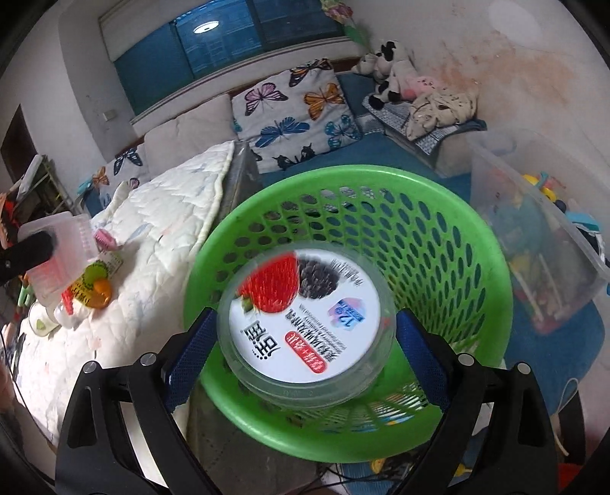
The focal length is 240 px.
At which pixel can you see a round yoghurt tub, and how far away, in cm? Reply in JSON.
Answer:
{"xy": [303, 320], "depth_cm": 10.3}

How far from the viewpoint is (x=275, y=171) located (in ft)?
3.552

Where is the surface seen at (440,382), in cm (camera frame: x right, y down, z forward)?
(4.6, 4.6, 6.0)

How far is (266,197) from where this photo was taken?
0.252 meters

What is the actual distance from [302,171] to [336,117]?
339 mm

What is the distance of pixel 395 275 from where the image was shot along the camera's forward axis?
317mm

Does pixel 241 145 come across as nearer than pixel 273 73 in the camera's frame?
Yes

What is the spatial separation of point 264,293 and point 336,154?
3.400ft

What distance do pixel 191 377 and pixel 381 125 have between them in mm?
1303

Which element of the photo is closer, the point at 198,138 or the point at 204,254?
the point at 204,254

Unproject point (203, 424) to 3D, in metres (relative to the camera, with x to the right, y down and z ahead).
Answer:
(-0.074, 0.128, 0.119)

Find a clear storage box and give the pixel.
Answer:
[533, 228]

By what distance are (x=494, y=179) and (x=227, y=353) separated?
1.652ft

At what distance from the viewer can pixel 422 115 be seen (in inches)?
25.53

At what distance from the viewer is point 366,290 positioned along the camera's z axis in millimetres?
109

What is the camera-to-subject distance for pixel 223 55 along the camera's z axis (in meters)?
1.405

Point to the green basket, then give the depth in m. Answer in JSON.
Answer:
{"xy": [492, 266], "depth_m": 0.140}

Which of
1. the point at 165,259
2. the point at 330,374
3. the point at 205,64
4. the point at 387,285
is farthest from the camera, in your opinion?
the point at 205,64

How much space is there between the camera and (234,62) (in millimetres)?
1471

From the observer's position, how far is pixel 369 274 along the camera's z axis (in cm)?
11.5
